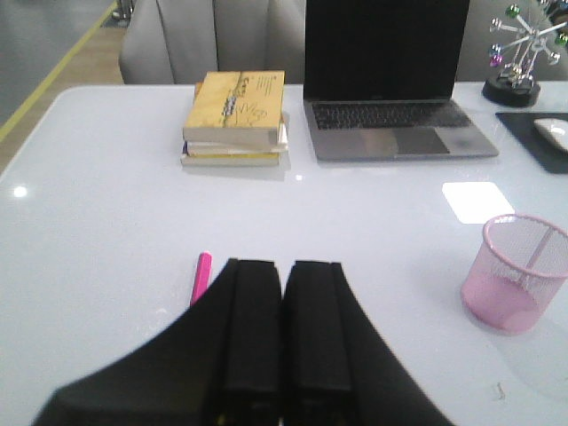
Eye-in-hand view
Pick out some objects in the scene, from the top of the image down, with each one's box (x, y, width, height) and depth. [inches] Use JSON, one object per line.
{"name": "laptop", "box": [304, 0, 195, 162], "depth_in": 33.1}
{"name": "gray chair", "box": [119, 0, 449, 84], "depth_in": 42.9}
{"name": "colorful ball desk ornament", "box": [482, 0, 86, 107], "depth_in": 34.5}
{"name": "yellow book", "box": [183, 71, 101, 75], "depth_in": 27.3}
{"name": "black mouse pad", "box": [496, 113, 72, 61], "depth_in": 31.8}
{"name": "yellow book", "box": [181, 153, 99, 14], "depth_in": 26.7}
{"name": "pink mesh cup", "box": [462, 214, 106, 120], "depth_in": 18.7}
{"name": "pink marker", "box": [190, 251, 22, 55], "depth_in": 19.1}

